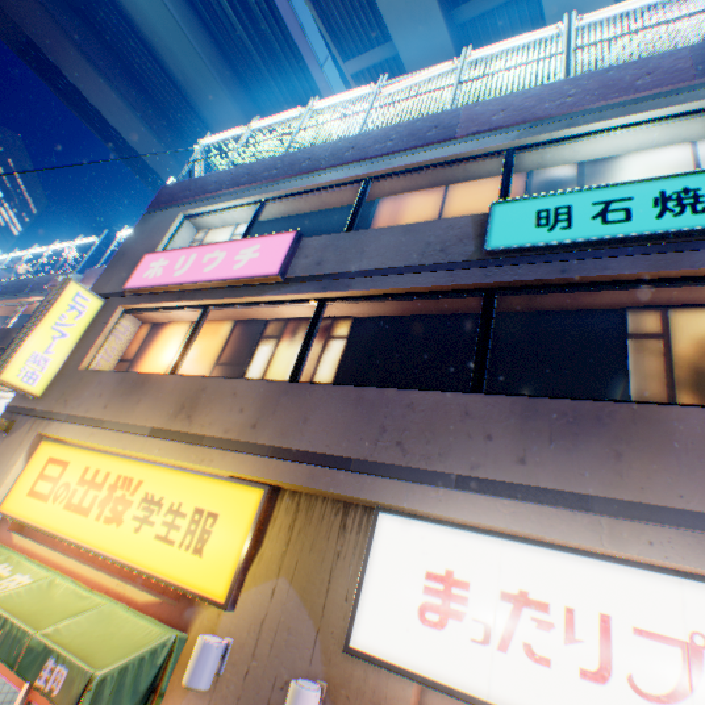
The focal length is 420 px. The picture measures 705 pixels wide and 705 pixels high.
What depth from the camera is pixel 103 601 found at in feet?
18.6

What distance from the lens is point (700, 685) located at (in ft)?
10.1

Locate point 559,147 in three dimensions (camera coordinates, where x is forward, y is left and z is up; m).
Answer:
(6.67, -3.41, 3.37)

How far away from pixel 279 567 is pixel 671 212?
6264 millimetres

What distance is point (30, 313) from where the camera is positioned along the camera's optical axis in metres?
21.4

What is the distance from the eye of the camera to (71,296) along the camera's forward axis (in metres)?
9.44

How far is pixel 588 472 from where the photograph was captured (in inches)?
155

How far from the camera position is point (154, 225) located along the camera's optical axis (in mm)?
11263

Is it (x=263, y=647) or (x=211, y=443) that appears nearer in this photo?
(x=263, y=647)

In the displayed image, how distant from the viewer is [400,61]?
18.4 m

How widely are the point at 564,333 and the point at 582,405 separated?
58.1 inches

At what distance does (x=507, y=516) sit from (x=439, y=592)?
97 centimetres

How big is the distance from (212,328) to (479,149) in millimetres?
6158

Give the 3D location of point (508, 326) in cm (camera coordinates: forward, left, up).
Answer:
(583, -219, 37)

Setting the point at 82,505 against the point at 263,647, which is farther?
the point at 82,505

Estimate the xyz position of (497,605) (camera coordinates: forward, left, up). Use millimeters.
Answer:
(3851, -1308, -2258)

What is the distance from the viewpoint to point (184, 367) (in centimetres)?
848

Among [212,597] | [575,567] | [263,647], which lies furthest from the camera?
[212,597]

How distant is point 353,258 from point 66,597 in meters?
6.25

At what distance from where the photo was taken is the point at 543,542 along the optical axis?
155 inches

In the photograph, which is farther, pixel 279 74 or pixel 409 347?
pixel 279 74

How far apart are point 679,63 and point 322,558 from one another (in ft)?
28.3

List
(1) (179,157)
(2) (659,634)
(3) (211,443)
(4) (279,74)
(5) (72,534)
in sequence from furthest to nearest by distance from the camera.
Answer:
(1) (179,157)
(4) (279,74)
(5) (72,534)
(3) (211,443)
(2) (659,634)
